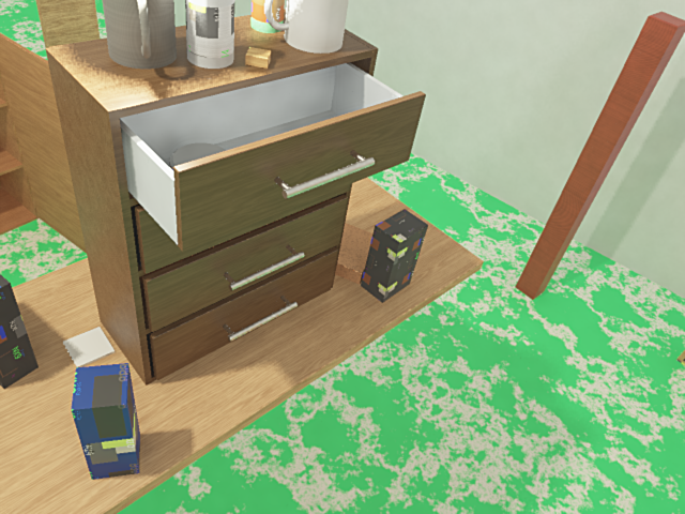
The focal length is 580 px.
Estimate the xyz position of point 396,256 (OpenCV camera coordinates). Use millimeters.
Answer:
(108, -1, 1165)

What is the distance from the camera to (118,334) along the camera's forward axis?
3.406 feet

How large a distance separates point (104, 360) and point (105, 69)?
54.0 cm

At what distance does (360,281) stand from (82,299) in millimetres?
564

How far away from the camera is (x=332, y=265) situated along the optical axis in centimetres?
118.5

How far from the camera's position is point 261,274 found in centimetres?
97.6

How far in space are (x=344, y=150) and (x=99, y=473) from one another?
0.606 meters

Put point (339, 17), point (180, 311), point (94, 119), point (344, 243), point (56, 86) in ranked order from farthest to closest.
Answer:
point (344, 243), point (180, 311), point (339, 17), point (56, 86), point (94, 119)

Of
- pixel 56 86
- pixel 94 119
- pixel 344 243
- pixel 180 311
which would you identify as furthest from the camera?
pixel 344 243

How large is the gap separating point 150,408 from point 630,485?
5.978 ft

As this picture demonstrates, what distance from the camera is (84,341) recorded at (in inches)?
41.93

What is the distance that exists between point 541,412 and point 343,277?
4.421 ft

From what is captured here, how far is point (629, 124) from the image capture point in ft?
6.975

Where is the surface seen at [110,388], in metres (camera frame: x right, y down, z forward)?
(-0.314, 0.178, 0.793)

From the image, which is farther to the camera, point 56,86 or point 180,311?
point 180,311

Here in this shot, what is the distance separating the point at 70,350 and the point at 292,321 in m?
0.411

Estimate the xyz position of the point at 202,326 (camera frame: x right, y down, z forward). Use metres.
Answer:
(-0.242, 0.119, 1.011)

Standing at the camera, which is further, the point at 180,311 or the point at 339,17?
the point at 180,311

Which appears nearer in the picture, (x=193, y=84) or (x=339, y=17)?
(x=193, y=84)

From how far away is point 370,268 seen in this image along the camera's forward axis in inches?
48.48

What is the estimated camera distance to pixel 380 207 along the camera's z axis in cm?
150.5

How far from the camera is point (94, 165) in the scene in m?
0.778

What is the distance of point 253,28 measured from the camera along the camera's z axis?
89.6cm
